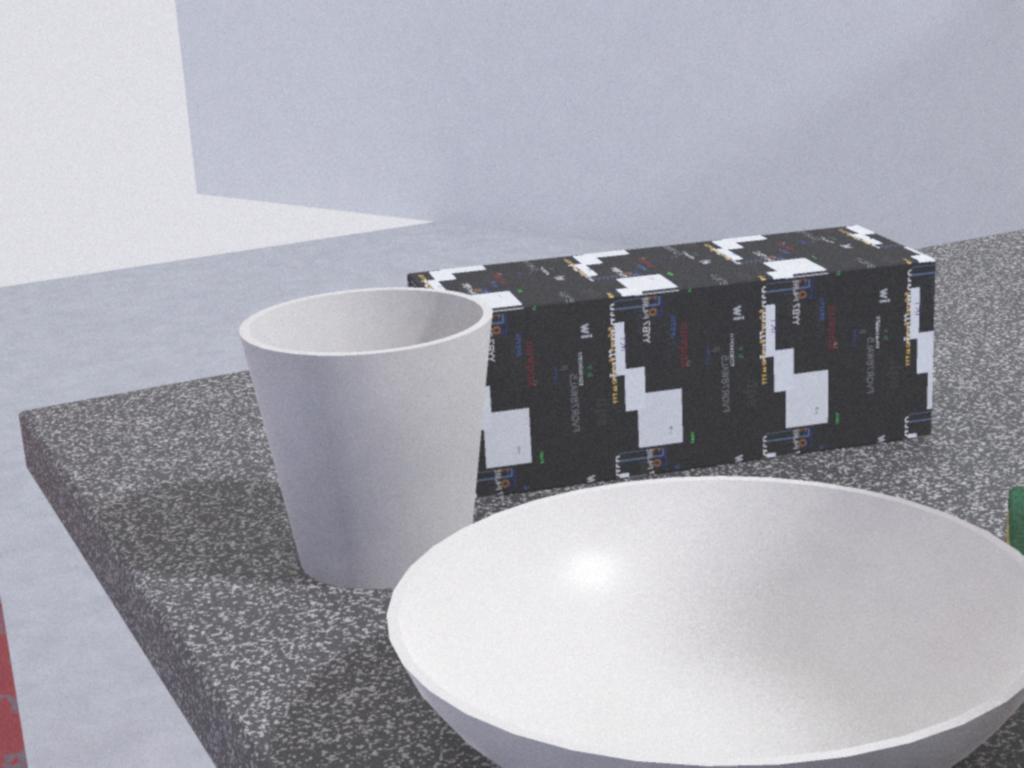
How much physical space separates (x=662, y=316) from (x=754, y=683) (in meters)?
0.190

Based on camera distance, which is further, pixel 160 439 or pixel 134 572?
pixel 160 439

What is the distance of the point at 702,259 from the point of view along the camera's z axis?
65.7cm

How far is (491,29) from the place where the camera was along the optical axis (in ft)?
16.131

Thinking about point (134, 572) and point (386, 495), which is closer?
point (386, 495)

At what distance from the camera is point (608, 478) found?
632 mm

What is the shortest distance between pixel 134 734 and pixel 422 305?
1.737 meters

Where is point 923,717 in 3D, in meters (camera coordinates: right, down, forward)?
(0.108, 0.088, 0.431)

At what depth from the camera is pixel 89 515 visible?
2.071 feet

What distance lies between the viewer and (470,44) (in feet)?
16.348

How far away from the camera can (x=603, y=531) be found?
0.502 m

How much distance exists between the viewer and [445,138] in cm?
514.8

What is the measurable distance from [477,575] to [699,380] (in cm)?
18.4

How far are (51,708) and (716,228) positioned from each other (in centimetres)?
277.7

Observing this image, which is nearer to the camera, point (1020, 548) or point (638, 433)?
point (1020, 548)

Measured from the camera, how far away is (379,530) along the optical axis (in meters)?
0.538

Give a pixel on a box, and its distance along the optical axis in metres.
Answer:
(698, 355), 0.626 metres

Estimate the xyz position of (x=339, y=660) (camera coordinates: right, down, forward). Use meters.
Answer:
(-0.053, 0.084, 0.500)
